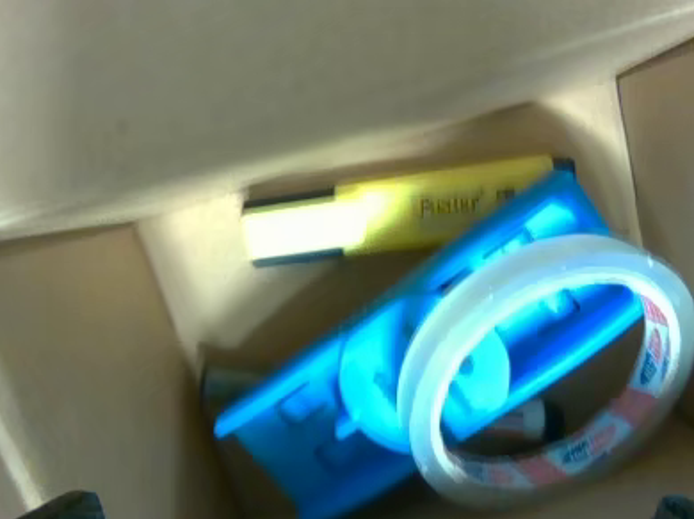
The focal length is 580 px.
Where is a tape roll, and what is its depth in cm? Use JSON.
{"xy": [570, 260], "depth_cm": 14.8}
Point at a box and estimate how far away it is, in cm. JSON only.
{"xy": [72, 127], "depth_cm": 11.8}
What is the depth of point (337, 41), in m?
0.11
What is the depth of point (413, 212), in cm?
19.8
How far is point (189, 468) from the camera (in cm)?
21.2
